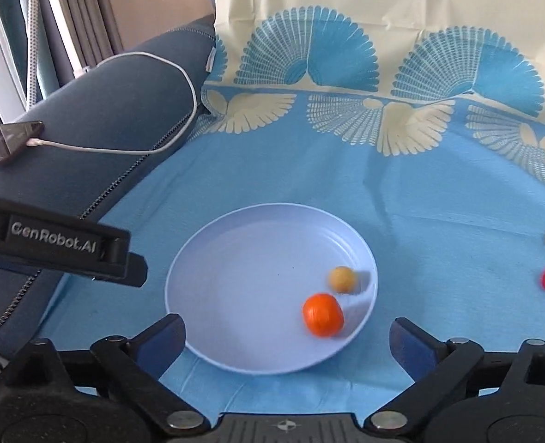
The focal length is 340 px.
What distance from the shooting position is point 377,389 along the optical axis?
234 millimetres

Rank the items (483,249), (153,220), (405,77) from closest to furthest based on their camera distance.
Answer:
1. (483,249)
2. (153,220)
3. (405,77)

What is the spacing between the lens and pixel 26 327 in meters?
0.290

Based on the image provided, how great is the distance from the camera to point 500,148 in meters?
0.429

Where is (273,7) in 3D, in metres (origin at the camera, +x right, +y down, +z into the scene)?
(-0.002, -0.381, 0.531)

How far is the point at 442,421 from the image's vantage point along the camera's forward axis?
51 millimetres

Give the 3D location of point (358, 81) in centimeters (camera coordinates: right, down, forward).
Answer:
(14.6, -24.2, 55.2)

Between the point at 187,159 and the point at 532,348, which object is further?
the point at 187,159

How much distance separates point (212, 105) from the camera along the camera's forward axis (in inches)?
23.84

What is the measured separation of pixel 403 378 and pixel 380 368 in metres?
0.021

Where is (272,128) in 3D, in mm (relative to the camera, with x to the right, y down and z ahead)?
(0, -151, 547)

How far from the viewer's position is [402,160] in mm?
442

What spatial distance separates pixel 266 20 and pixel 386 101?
10.14 inches

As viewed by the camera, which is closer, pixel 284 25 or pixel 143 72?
pixel 143 72

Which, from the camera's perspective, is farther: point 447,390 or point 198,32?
point 198,32

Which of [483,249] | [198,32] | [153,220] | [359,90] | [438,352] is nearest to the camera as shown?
[438,352]

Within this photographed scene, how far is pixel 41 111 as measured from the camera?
37.5 cm

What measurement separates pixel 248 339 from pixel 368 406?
113mm

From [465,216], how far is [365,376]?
22.6 cm

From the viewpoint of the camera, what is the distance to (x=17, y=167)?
11.90 inches

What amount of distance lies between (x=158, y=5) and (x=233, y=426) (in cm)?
103.0

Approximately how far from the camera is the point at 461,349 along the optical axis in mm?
81

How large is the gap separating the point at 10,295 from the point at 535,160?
2.320 feet
